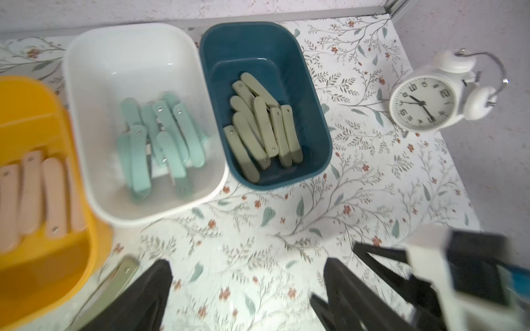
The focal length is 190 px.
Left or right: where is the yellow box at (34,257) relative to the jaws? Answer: Left
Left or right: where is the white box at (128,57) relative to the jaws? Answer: Left
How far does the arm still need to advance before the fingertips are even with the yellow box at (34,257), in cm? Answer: About 9.7 cm
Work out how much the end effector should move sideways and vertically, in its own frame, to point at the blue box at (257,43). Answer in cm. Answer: Right by 1.0 cm, up by 11.7 cm
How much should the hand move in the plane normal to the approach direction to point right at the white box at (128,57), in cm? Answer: Left by 17.9 cm, up by 9.6 cm
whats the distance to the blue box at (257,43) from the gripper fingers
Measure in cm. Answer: About 32.6 cm
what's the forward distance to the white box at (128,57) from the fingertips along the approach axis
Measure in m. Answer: About 0.245 m
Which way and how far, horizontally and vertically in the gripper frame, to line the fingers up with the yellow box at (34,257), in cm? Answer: Left by 27.7 cm, down by 11.8 cm
